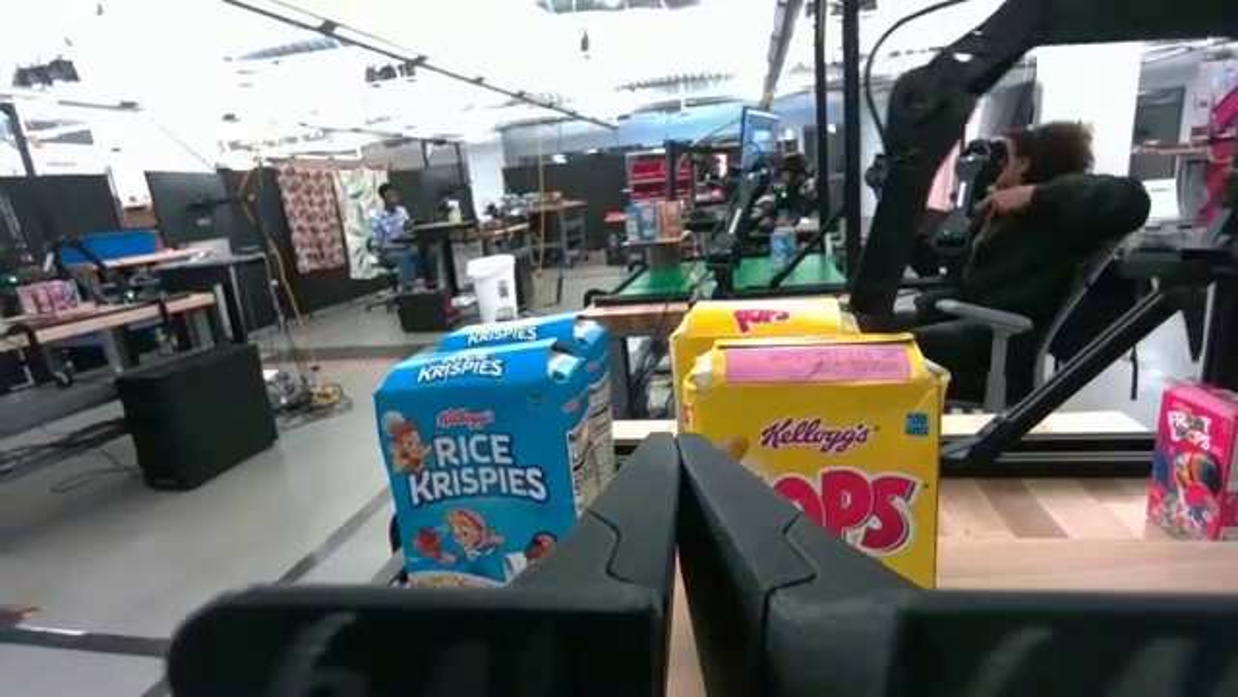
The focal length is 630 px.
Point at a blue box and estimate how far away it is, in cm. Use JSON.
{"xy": [484, 407], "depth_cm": 22.9}
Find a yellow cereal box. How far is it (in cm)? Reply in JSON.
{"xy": [819, 407], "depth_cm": 19.4}
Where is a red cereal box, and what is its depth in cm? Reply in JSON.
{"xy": [1192, 494], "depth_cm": 51.1}
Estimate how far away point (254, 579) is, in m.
2.285
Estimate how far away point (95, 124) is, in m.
4.593
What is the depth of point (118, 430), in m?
3.248
